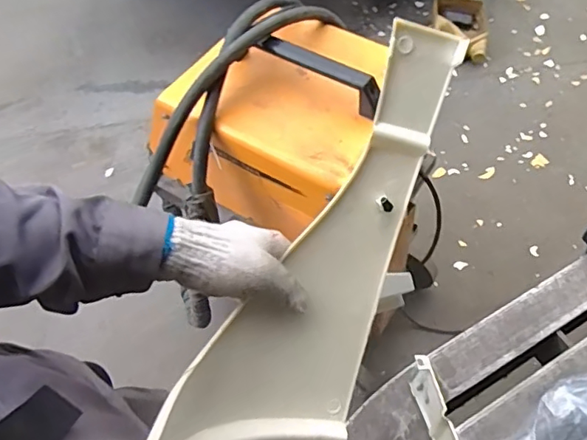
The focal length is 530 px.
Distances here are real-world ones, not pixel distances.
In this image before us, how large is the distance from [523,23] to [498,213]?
96.7 centimetres

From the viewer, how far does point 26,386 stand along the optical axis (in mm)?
399

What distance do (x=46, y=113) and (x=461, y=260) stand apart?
5.005 feet

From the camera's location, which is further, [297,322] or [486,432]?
[486,432]

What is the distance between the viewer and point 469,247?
155.9 centimetres

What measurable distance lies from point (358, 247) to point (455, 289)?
110.5 centimetres

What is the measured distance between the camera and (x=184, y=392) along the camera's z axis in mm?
439

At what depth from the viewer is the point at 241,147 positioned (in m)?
0.769

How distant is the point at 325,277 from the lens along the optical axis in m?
0.485

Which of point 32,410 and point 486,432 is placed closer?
point 32,410

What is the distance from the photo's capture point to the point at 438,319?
4.742 feet

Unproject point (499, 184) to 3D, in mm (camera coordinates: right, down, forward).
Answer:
(672, -114, 1655)

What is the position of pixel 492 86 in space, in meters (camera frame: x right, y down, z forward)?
(0.743, -0.494, 1.887)

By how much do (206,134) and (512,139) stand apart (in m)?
1.298

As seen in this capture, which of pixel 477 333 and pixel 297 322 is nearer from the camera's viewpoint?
pixel 297 322

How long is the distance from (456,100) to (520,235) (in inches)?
22.71

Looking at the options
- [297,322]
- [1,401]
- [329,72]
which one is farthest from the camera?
[329,72]

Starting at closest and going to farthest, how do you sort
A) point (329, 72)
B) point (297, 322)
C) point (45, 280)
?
point (45, 280), point (297, 322), point (329, 72)

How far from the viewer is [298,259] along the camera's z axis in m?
0.479

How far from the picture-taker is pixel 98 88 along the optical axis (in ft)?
6.765

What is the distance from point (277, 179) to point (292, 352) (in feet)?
1.133

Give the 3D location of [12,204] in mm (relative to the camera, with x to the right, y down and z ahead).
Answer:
(-198, -11, 410)

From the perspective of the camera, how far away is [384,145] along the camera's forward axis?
1.508 ft
